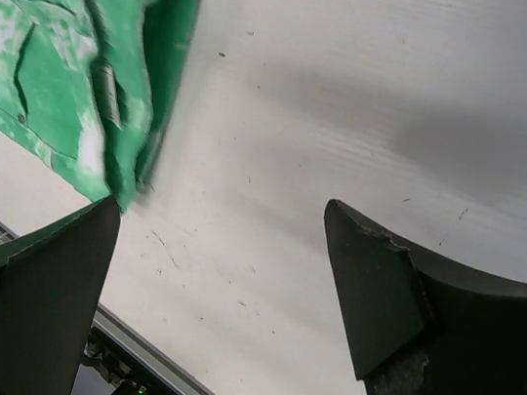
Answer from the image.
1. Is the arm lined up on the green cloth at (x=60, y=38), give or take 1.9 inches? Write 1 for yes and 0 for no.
0
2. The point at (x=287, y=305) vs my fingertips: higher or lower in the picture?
lower
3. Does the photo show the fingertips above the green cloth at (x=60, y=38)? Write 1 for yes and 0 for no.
0
